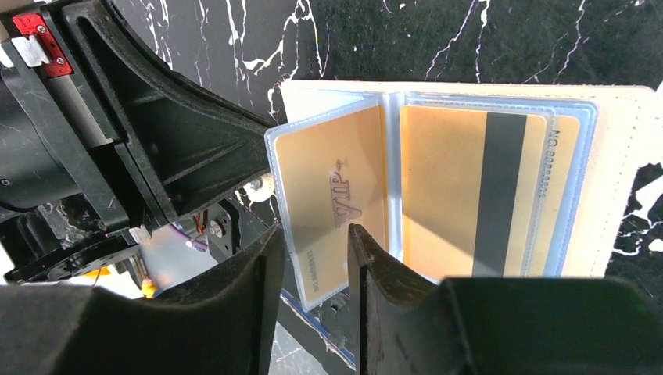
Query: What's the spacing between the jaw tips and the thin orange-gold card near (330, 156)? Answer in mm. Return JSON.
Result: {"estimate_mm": 34}
